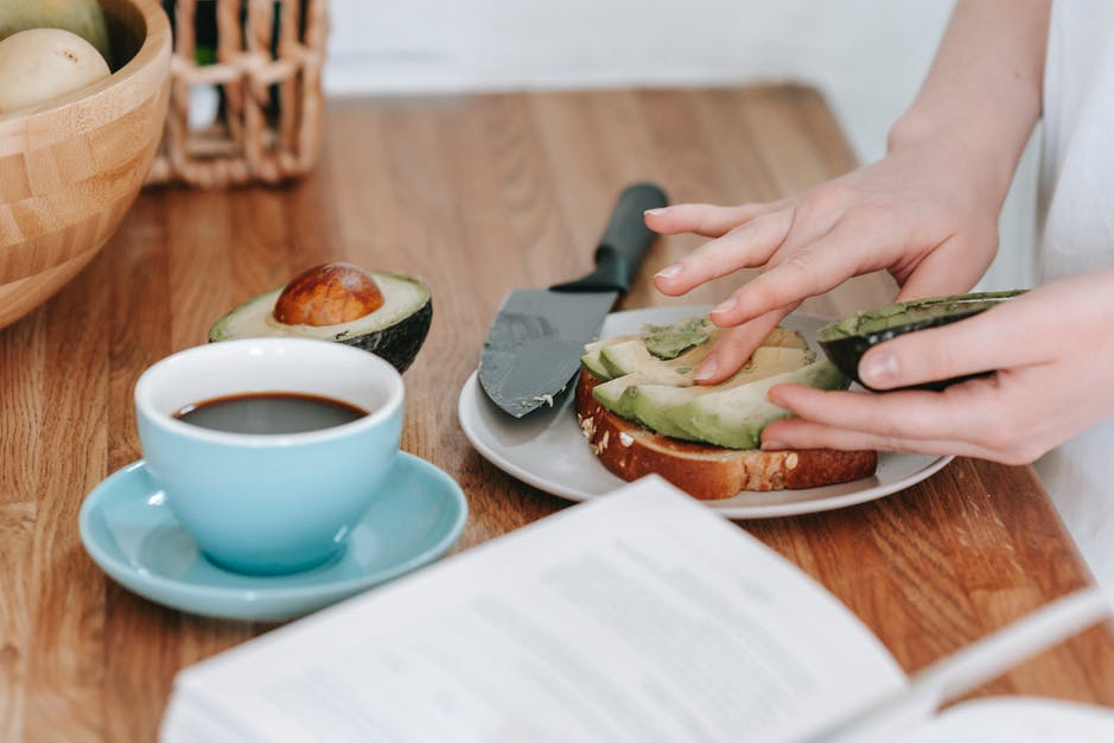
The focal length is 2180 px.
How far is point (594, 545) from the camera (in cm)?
75.4
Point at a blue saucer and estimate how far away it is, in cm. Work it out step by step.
Pixel: (234, 595)
Opposite edges: (91, 556), (458, 535)
Span in the image = √((458 - 91)² + (556 - 535)²) = 368 px
Physical span ≈ 13.5 cm
Distance from the camera = focal length · physical span / span in the image = 2180 · 13.5 / 368 = 80.0 cm
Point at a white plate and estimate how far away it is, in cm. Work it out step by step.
Pixel: (584, 478)
Opposite edges: (460, 423), (939, 469)
Span in the image = √((939 - 460)² + (469 - 423)²) = 481 px
Physical span ≈ 19.5 cm
Distance from the camera = focal length · physical span / span in the image = 2180 · 19.5 / 481 = 88.4 cm
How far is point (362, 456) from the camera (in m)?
0.758
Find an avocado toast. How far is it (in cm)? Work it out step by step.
Pixel: (702, 417)
Opposite edges: (577, 386), (876, 457)
Span in the image = √((876 - 577)² + (457 - 386)²) = 307 px
Physical span ≈ 12.3 cm
Distance from the camera = focal length · physical span / span in the image = 2180 · 12.3 / 307 = 87.3 cm
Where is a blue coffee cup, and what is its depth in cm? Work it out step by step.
Pixel: (271, 469)
Opposite edges: (145, 452), (399, 446)
Span in the image = √((399 - 145)² + (452 - 446)²) = 254 px
Physical span ≈ 8.9 cm
Distance from the camera = focal length · physical span / span in the image = 2180 · 8.9 / 254 = 76.4 cm
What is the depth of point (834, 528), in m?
0.863
